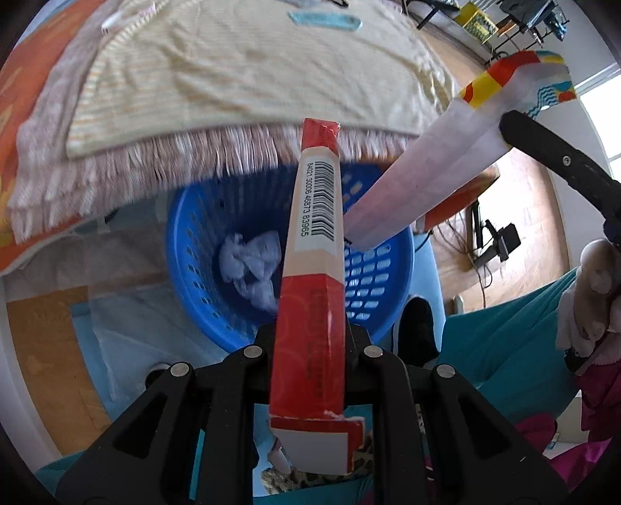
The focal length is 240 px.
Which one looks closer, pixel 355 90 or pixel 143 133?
pixel 143 133

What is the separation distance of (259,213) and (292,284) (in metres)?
0.380

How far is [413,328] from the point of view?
0.491 meters

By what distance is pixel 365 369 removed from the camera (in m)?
0.072

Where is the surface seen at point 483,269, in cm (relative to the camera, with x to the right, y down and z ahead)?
(62.0, 8.6, 69.7)

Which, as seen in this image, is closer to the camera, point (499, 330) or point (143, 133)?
point (143, 133)

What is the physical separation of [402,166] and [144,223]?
448mm

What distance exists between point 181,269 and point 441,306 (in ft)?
2.085

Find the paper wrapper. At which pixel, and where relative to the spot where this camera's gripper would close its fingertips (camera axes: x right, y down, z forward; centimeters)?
(430,187), offset (7.0, -6.9, -0.4)

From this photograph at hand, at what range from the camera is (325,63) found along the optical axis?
19.2cm

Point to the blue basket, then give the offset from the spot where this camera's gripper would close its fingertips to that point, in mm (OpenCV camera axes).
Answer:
[194, 248], offset (-126, -31, 107)

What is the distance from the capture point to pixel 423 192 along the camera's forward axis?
0.427 ft

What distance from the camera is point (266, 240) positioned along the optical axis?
1.414 ft

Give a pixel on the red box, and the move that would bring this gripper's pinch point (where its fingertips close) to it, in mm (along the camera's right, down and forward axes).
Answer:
[313, 267], offset (1, -29, -66)

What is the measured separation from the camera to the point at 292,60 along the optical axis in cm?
17.9

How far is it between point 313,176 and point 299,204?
0.044 feet

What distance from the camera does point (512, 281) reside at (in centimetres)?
78.4

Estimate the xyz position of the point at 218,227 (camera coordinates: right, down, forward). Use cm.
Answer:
(-14.0, -2.7, 34.1)

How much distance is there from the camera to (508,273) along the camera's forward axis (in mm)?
775

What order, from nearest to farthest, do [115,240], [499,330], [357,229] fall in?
[357,229]
[499,330]
[115,240]
